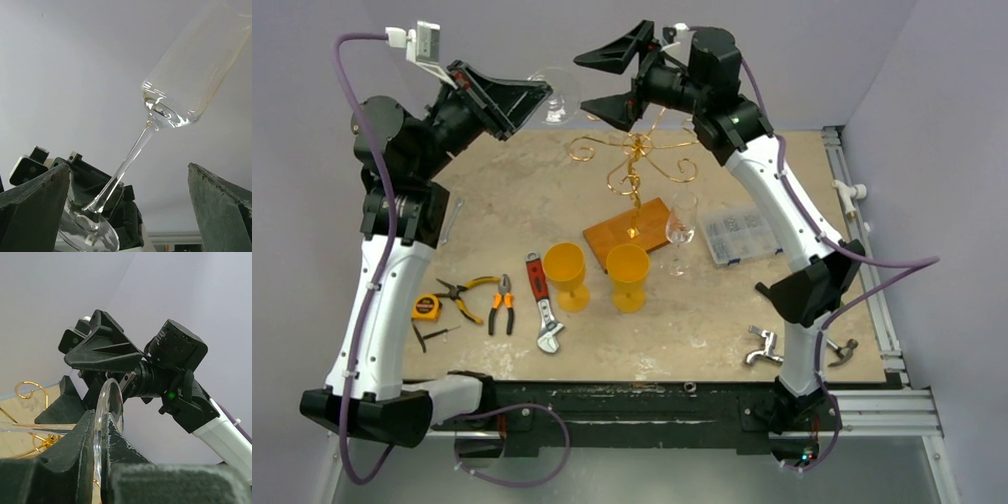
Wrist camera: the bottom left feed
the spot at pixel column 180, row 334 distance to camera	0.30 m
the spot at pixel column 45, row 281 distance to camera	0.60 m
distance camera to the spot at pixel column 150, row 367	0.33 m
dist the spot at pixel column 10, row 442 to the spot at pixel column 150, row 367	0.56 m
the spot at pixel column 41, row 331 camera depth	0.73 m
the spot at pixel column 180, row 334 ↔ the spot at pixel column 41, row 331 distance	0.56 m
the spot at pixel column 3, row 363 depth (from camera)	0.69 m
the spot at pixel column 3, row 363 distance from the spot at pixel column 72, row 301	0.30 m
